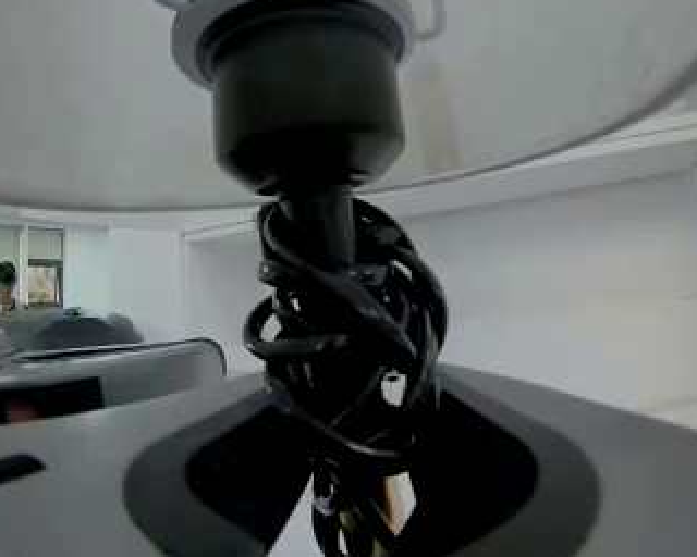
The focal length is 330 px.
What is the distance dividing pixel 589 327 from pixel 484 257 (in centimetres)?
24.9

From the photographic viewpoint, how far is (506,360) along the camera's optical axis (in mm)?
641

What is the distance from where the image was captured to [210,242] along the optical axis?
2.287ft

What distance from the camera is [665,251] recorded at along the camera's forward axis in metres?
0.47

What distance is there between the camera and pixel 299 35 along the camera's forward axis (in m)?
0.07

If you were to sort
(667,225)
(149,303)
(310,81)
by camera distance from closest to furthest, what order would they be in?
(310,81)
(667,225)
(149,303)

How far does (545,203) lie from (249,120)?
651 millimetres

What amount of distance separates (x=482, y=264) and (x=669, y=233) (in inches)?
14.78

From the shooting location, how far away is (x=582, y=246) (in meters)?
0.55

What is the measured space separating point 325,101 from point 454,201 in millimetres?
540

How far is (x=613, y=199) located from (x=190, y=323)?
0.89m

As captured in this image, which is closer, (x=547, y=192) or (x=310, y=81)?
(x=310, y=81)

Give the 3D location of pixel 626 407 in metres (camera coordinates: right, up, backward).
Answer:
(0.537, -0.282, -0.530)

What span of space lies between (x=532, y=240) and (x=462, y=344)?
260mm

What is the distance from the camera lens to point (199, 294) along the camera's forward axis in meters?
0.69

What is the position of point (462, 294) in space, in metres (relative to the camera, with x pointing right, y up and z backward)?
(0.238, -0.039, -0.673)

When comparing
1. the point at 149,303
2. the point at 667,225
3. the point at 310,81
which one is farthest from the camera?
the point at 149,303

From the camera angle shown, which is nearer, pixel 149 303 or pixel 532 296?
pixel 532 296

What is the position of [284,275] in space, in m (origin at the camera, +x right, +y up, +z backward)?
(-0.019, 0.001, -0.097)

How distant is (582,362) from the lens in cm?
56.7

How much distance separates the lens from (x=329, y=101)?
74mm

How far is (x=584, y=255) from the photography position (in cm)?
54.6
